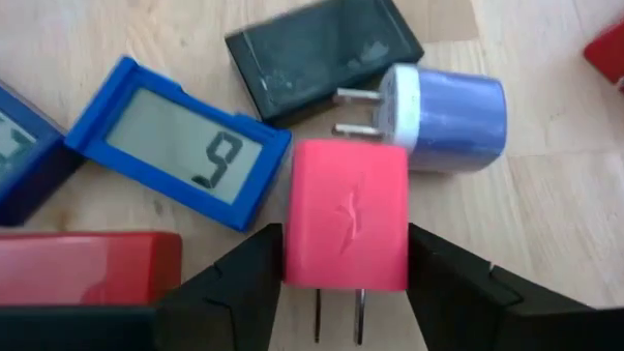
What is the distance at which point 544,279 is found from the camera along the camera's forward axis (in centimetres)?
11.9

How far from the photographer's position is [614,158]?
0.131 m

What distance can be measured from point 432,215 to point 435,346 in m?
0.050

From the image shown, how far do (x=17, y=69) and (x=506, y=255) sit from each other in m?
0.192

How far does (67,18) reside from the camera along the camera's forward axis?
0.417 feet

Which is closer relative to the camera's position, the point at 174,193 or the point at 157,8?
the point at 174,193

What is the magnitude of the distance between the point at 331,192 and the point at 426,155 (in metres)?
0.035

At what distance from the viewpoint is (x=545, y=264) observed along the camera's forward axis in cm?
12.0

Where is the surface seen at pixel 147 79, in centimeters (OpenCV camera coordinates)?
(-5.5, -3.2, 11.0)

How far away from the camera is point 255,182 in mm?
106

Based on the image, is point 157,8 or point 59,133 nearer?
point 59,133

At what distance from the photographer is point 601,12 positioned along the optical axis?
0.146 m

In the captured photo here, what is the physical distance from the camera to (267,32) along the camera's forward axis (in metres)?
0.115

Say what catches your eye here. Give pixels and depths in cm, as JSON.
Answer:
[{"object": "blue plug", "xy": [450, 115], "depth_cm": 9.8}, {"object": "pink-red plug charger", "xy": [347, 213], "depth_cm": 8.5}, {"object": "red block", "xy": [71, 266], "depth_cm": 8.3}, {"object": "black rectangle", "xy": [321, 48], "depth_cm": 11.5}]

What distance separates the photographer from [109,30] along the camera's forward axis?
0.418 ft

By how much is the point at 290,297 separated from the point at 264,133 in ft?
0.182

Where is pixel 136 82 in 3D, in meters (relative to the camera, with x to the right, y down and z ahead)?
(-0.059, -0.031, 0.110)
